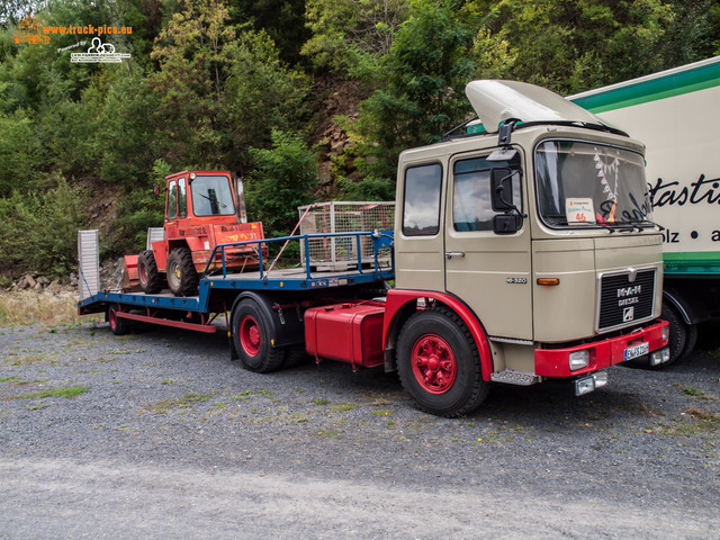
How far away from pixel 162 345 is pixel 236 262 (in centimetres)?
263

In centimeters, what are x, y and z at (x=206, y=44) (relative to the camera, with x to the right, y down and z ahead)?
(-679, -997, 2358)

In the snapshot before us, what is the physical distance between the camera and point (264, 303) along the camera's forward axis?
291 inches

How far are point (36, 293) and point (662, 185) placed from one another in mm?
22940

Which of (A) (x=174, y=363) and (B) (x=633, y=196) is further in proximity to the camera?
(A) (x=174, y=363)

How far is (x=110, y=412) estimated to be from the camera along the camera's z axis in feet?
20.3

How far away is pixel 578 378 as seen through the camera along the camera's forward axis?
15.6 feet

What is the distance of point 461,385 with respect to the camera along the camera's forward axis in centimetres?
512

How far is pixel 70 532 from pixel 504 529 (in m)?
2.78

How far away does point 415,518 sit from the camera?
3.50 metres

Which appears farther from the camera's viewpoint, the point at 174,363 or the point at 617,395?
the point at 174,363

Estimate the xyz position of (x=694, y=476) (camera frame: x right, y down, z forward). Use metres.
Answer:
(2.49, 1.54, 3.97)

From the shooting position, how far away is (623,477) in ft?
13.1

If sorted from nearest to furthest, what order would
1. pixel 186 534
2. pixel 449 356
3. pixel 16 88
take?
pixel 186 534, pixel 449 356, pixel 16 88

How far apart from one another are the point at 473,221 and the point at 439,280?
2.31 feet

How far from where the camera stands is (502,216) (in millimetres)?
4594

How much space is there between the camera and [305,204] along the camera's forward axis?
17.3 metres

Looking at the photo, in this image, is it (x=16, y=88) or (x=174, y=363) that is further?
(x=16, y=88)

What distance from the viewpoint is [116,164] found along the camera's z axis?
22.9m

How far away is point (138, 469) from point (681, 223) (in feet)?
21.5

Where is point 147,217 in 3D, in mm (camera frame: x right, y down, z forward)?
(-8654, -2135, 21766)

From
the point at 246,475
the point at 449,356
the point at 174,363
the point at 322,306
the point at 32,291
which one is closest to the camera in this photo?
the point at 246,475

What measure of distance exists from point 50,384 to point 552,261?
698 cm
